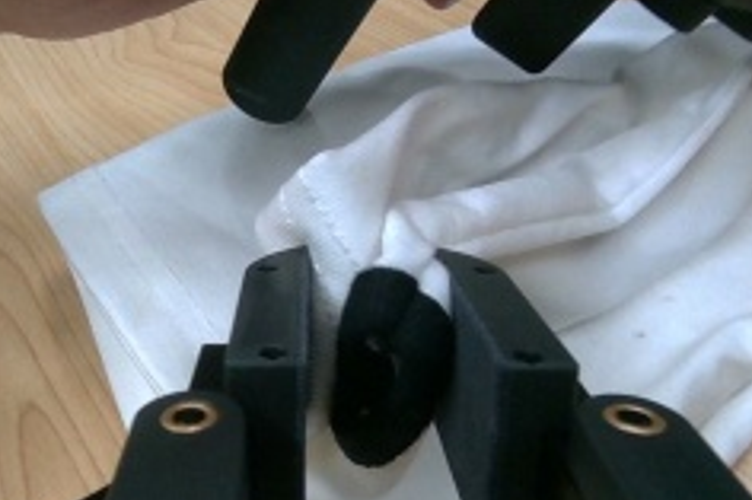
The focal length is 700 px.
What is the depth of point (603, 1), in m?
0.130
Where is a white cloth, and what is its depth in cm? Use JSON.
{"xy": [632, 173], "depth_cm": 14.9}
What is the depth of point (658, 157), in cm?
15.1
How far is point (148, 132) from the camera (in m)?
0.273
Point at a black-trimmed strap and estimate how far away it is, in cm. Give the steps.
Location: (393, 371)
Edge pixels: (384, 464), (402, 271)
Apparent size = sqrt((402 - 384)^2 + (464 - 271)^2) = 194 px
Real size: about 2.6 cm
Distance from the camera = focal length * real size / apparent size = 700 * 2.6 / 194 = 9.4 cm
